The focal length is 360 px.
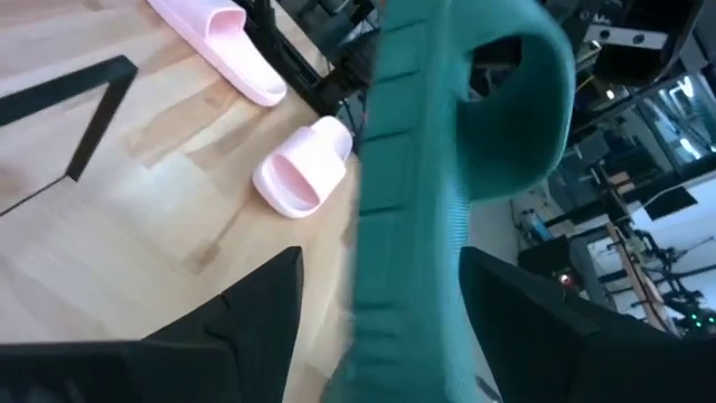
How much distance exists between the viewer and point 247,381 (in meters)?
0.066

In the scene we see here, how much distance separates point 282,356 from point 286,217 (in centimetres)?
41.1

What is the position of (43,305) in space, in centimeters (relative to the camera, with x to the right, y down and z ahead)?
(-20.2, 6.8, 23.4)

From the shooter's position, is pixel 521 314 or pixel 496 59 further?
pixel 496 59

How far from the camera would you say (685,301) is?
2969 millimetres

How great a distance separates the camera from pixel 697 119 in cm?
382.2

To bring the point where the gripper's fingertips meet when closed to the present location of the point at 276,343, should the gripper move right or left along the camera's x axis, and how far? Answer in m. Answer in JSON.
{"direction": "left", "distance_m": 0.028}

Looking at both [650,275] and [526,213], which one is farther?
[526,213]

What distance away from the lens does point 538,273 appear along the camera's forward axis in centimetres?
320.5

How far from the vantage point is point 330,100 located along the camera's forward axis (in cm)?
64.9

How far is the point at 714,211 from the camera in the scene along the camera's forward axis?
322.7cm

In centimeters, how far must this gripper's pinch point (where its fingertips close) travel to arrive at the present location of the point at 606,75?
24.4

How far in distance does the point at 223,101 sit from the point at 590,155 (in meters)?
4.793

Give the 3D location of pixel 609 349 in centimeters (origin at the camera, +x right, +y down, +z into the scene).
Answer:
(3.7, 2.2, 5.2)

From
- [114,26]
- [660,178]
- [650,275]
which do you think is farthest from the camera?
[660,178]

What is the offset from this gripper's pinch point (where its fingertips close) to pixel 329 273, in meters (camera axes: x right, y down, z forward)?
(-0.046, 0.082, 0.389)

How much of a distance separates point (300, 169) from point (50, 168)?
0.837 feet

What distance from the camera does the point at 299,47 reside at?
0.698 m

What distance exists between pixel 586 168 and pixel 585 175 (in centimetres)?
9.2

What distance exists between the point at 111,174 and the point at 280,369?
34.9cm

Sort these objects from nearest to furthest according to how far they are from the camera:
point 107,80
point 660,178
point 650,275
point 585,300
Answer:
1. point 585,300
2. point 107,80
3. point 650,275
4. point 660,178

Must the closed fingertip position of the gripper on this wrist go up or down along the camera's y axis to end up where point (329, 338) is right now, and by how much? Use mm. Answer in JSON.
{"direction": "down", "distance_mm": 151}

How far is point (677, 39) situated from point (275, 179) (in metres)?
0.400

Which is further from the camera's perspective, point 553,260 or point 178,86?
point 553,260

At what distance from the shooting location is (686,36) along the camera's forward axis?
227 millimetres

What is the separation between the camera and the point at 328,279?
0.492 m

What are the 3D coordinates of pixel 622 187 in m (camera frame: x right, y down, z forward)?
(2.742, -0.125, 3.714)
